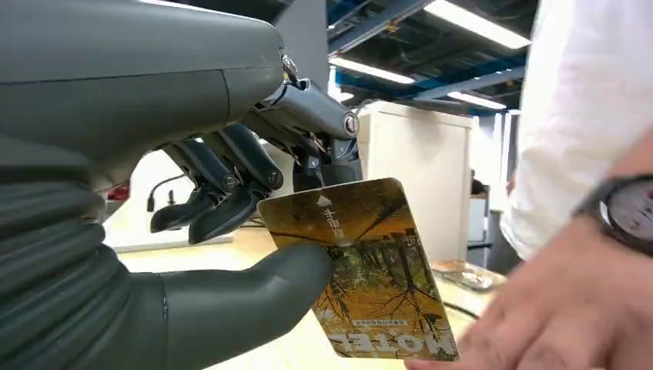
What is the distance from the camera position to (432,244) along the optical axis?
0.502 meters

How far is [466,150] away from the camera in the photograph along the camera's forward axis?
50.9 centimetres

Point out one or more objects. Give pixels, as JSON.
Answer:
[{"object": "card", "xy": [362, 267]}]
